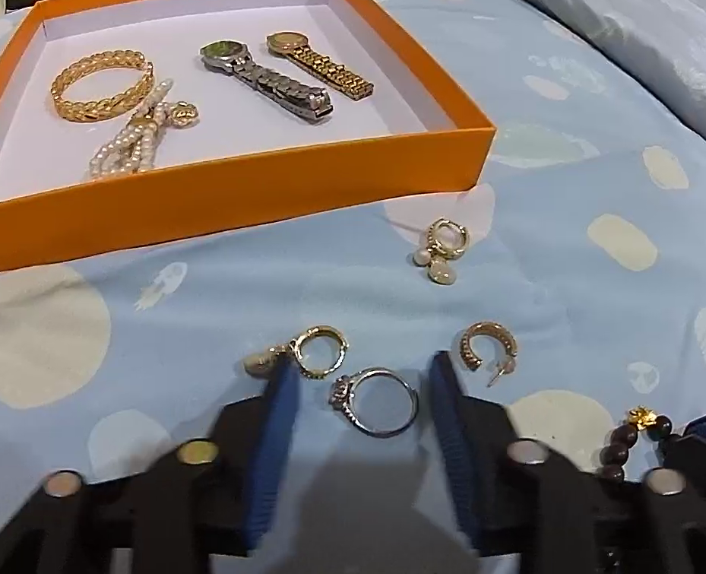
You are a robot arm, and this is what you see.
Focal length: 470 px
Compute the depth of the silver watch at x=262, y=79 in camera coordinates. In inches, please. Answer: 8.1 inches
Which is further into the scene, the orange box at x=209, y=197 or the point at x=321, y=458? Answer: the orange box at x=209, y=197
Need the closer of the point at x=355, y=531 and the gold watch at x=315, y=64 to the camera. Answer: the point at x=355, y=531
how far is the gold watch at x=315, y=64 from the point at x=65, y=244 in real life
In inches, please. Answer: 6.1 inches
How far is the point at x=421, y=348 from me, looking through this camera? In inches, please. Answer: 5.5 inches
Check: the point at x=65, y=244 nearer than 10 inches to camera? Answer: yep
